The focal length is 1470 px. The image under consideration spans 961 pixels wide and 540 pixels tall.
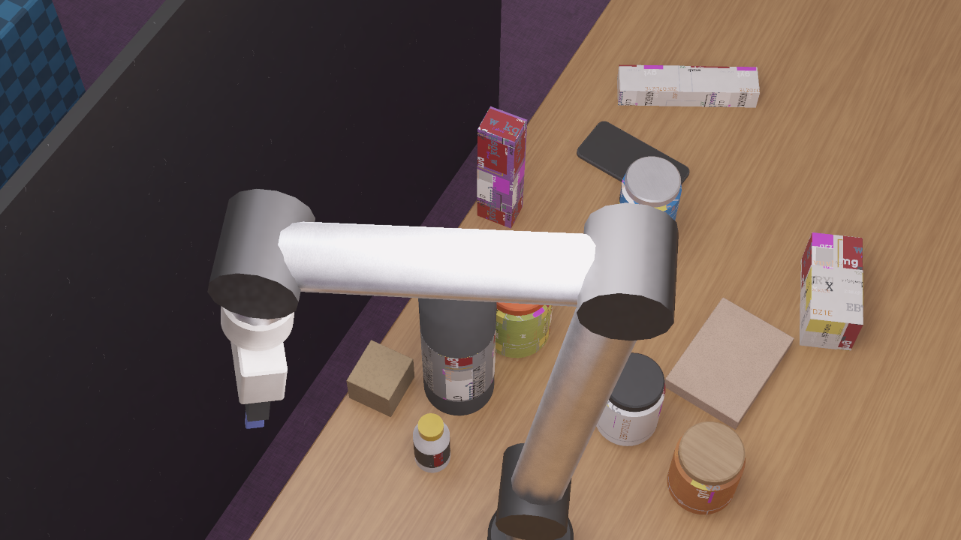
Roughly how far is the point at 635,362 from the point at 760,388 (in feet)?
0.609

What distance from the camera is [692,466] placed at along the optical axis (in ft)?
5.476

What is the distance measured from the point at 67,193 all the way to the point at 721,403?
0.815m

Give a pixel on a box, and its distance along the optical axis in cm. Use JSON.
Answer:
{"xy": [688, 85], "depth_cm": 202.7}

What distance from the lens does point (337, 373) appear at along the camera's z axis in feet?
9.076

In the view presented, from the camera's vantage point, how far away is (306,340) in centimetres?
262.2

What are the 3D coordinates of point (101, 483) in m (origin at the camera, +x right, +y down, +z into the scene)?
(-0.542, 0.306, 2.104)

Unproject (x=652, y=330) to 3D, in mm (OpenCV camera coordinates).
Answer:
(136, 48, 1160)

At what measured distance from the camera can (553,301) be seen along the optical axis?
1.169 m

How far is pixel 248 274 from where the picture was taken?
1185 mm

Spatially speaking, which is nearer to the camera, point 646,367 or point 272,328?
point 272,328

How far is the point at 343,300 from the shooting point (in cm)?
270.8

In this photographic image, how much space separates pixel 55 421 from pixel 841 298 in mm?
1009

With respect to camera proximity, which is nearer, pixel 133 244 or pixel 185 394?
pixel 133 244

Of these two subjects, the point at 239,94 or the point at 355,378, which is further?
the point at 239,94

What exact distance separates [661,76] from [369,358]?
1.937ft

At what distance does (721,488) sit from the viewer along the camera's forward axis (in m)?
1.676

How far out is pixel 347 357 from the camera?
2.783m
